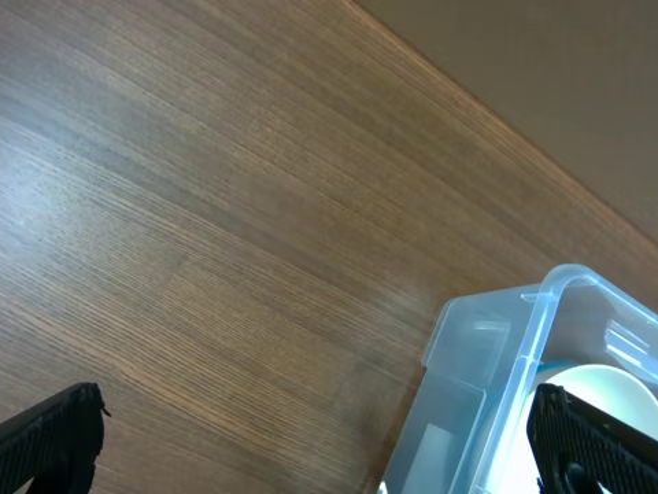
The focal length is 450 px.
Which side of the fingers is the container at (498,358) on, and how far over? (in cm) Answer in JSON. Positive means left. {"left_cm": -11.8}
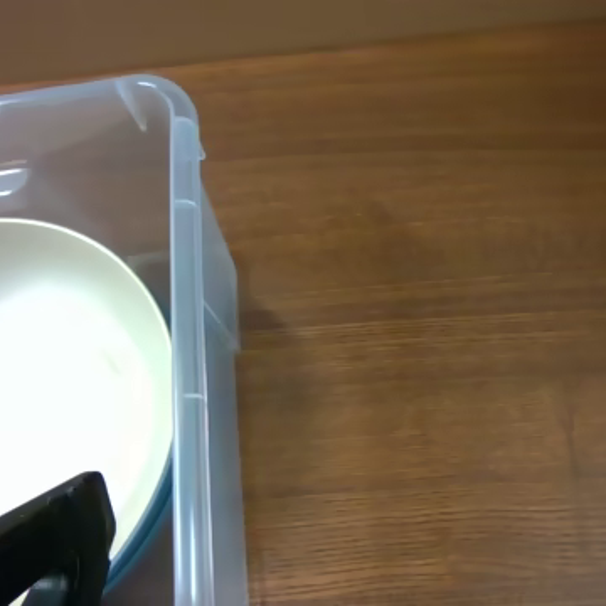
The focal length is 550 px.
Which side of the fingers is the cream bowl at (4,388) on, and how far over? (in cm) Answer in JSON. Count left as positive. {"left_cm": 20.6}
